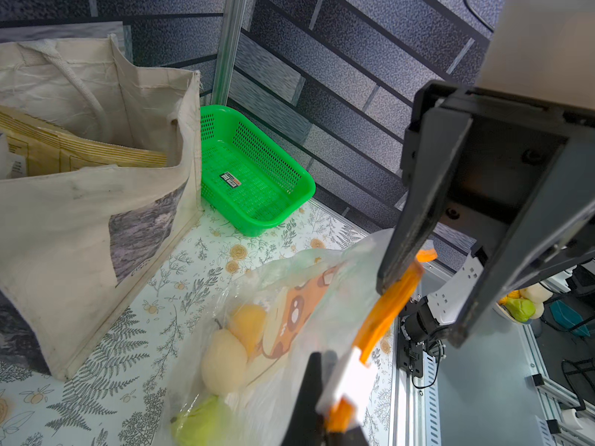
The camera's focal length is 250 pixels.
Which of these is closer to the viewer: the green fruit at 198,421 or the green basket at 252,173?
the green fruit
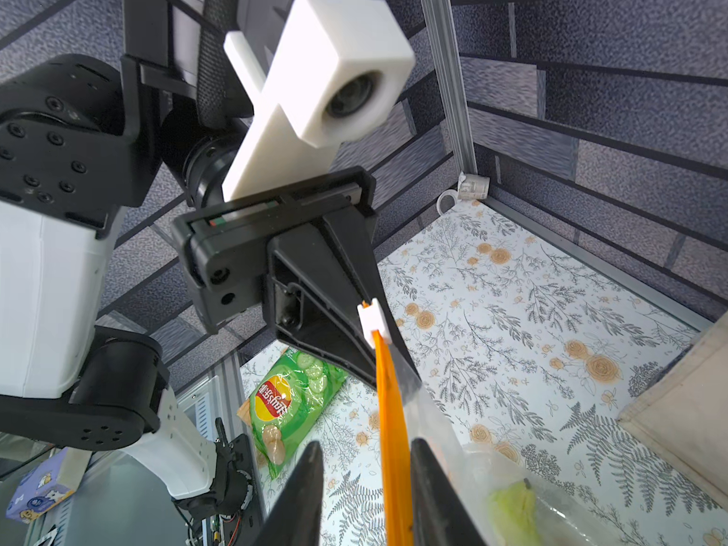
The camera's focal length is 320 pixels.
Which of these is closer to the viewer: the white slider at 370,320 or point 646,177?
the white slider at 370,320
